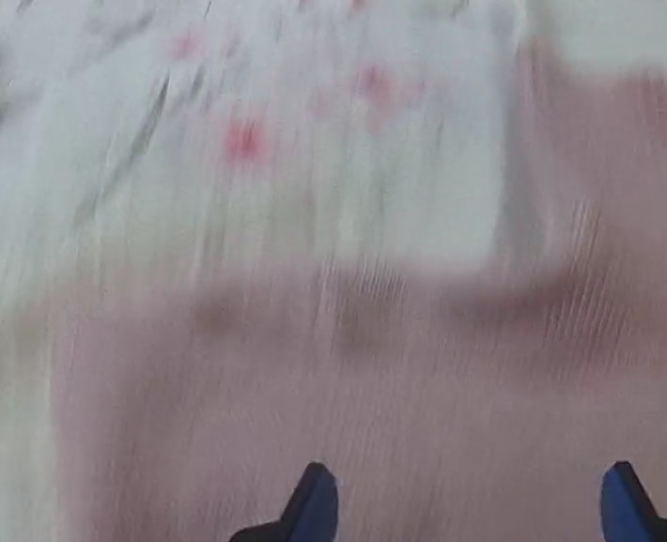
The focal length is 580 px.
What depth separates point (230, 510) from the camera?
160 mm

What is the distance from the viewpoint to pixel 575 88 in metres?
0.256

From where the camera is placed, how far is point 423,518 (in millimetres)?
158

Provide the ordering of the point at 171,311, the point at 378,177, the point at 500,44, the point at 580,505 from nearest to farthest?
the point at 580,505
the point at 171,311
the point at 378,177
the point at 500,44

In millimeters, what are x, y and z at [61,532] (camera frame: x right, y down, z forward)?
(-91, 77, 155)

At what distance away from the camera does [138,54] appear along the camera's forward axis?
0.881 feet

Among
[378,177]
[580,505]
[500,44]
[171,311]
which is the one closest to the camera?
[580,505]

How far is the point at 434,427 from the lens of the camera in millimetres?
173

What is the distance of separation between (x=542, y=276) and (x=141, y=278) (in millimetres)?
146

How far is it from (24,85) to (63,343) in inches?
6.28

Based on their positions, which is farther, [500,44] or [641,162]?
[500,44]

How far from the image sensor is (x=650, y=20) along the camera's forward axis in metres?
0.297

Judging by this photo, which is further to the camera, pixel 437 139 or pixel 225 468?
pixel 437 139

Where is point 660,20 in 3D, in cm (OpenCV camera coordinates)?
(19.5, -16.7, 29.8)

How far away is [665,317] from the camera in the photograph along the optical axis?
18.3 centimetres

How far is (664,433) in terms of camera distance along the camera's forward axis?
0.164 meters

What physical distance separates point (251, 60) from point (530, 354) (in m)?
0.185

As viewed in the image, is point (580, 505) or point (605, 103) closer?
point (580, 505)

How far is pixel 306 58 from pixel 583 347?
18.0 cm

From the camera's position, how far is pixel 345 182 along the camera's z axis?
8.88 inches

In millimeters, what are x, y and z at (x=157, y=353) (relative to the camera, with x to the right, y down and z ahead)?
(-60, 26, 186)

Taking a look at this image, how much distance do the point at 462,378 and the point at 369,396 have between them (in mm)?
31

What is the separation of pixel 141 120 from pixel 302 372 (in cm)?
13.8
